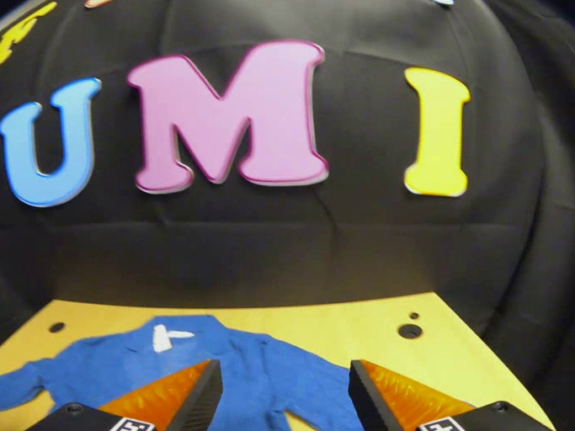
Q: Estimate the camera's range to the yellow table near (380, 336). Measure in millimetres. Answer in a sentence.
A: The distance between the lens and the yellow table near (380, 336) is 473 millimetres.
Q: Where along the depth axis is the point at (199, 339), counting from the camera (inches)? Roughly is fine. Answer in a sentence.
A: The estimated depth of the point at (199, 339) from the camera is 18 inches.
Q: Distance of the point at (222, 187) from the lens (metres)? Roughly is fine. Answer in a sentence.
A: The camera is separated from the point at (222, 187) by 0.48 metres.
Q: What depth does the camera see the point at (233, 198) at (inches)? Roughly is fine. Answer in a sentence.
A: The camera is separated from the point at (233, 198) by 19 inches.
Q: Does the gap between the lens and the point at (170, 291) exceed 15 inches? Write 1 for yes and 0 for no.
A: 1
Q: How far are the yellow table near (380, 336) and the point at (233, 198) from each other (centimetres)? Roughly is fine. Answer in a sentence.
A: Measured point to point, the yellow table near (380, 336) and the point at (233, 198) are 43 centimetres apart.
